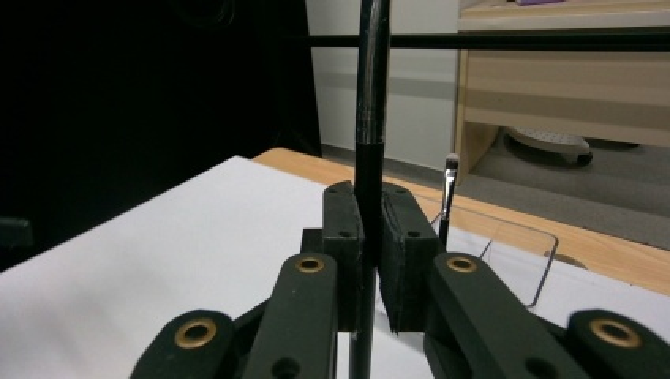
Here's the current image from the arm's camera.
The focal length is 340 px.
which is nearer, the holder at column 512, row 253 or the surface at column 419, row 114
holder at column 512, row 253

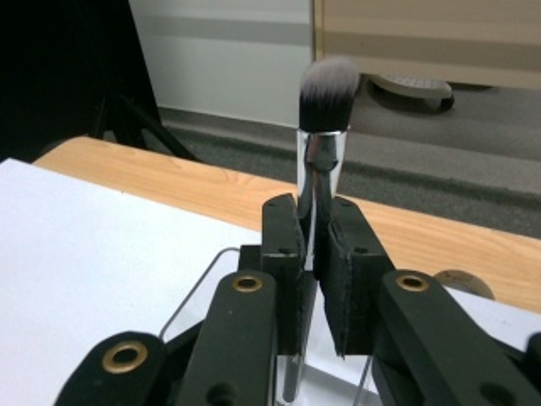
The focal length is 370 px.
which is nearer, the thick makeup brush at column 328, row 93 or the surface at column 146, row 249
thick makeup brush at column 328, row 93

